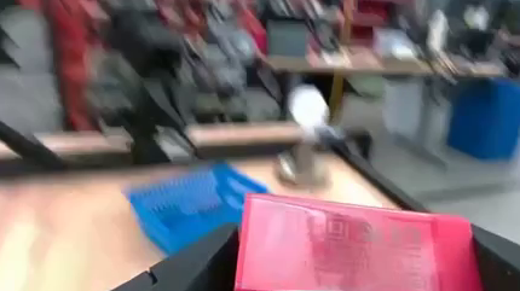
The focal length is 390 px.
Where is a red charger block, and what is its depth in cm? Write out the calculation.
Pixel: (357, 278)
Edges: (238, 265), (481, 287)
Apparent span = √((481 − 238)² + (287 − 265)²) = 244 px
Real span ≈ 5.4 cm
Depth = focal length × real span / apparent span = 390 × 5.4 / 244 = 8.6 cm
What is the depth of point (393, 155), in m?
2.920
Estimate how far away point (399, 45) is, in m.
2.740
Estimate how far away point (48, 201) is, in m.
0.554
